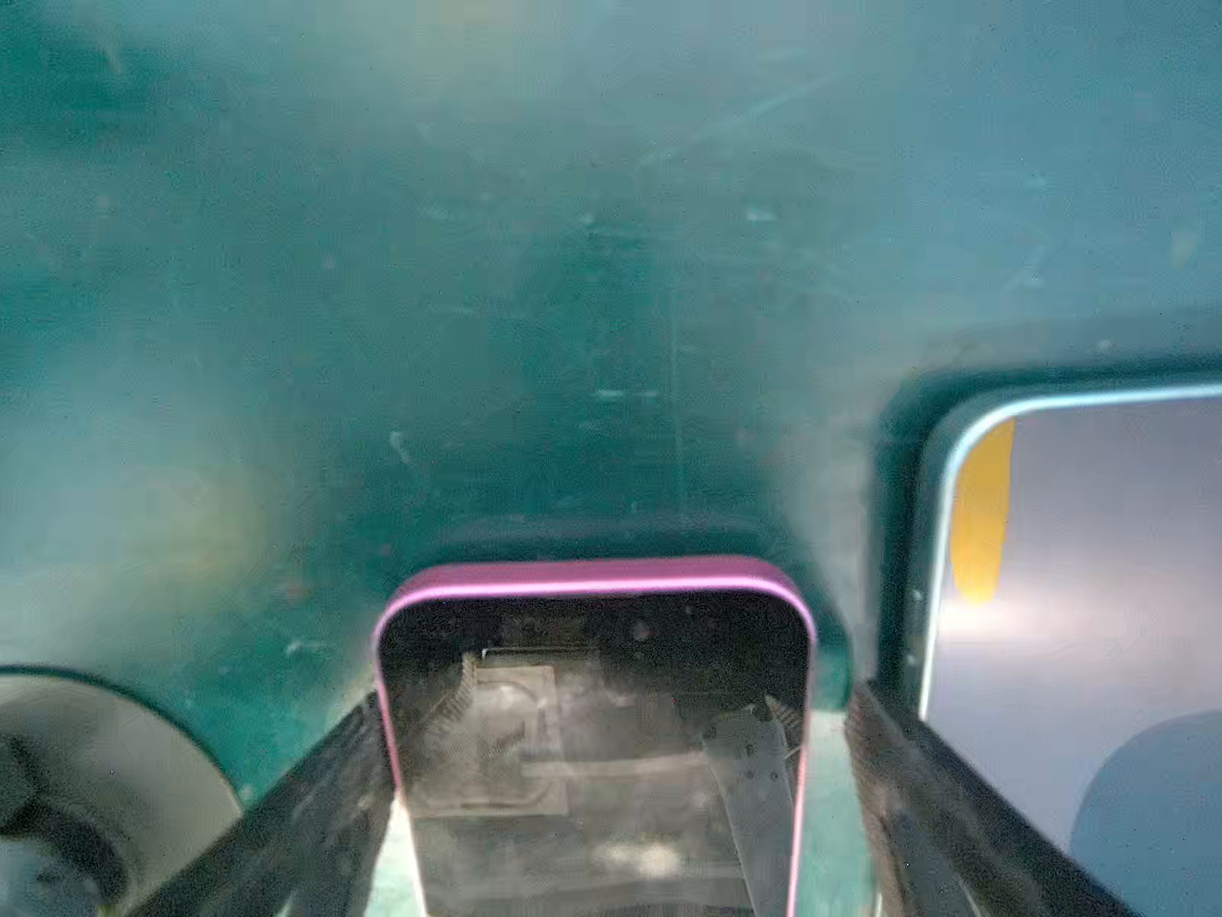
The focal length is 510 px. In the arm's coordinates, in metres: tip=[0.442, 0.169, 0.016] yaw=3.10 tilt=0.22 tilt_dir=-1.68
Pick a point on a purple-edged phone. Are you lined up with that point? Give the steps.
Purple-edged phone: pixel (596, 713)
Where the gripper would land: (608, 714)
Gap right in the picture ≈ -0.001 m
Gap up in the picture ≈ 0.008 m
Picture right, in the arm's axes = (cos(yaw), sin(yaw)) = (cos(3.10), sin(3.10)) = (-0.999, 0.042)
Picture up, in the arm's axes = (-sin(yaw), cos(yaw)) = (-0.042, -0.999)
Move = gap right × picture right + gap up × picture up = -0.001 × (-0.999, 0.042) + 0.008 × (-0.042, -0.999) = (0.001, -0.008) m
Goal = tip + move = (0.442, 0.169) + (0.001, -0.008) = (0.443, 0.161) m
Distance to move = √(0.001² + (-0.008)²) = 0.008 m
Lined up (within 0.02 m)? 0.008 < 0.02, so yes
